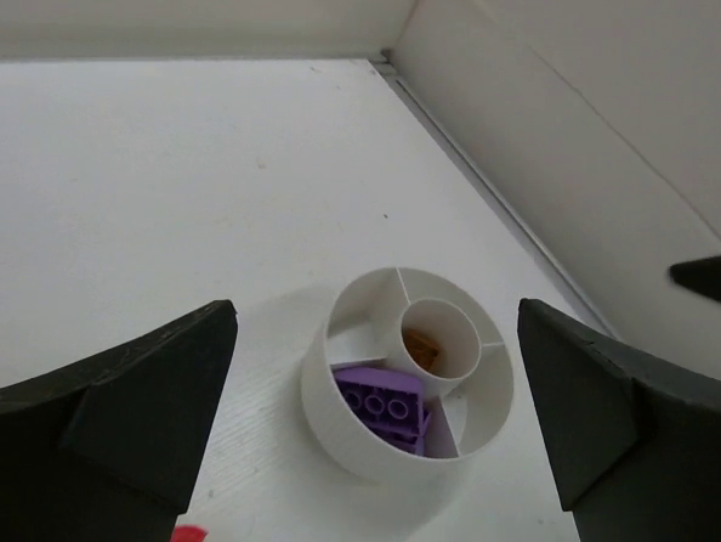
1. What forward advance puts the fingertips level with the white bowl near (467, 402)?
About 7.5 cm.
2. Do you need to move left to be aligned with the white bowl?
No.
